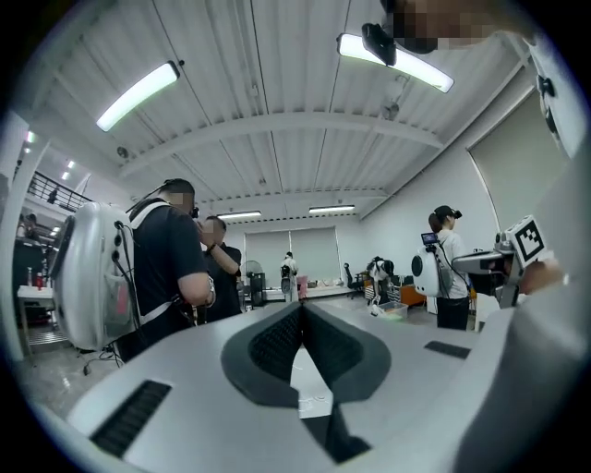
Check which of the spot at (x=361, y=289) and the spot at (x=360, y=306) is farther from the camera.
spot at (x=361, y=289)
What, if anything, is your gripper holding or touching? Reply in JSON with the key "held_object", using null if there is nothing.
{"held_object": null}
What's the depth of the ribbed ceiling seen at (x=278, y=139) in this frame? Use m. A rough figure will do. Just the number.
1.7
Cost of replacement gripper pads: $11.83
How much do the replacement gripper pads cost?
$11.83
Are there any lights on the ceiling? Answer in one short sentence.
Yes, there are lights on the ceiling.
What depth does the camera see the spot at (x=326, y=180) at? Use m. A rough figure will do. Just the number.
2.8
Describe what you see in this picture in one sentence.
A fisheye view over a gripper with dark jaws shows a bright indoor room with a white ceiling, where several people are standing, some wearing large white backpack-like devices.
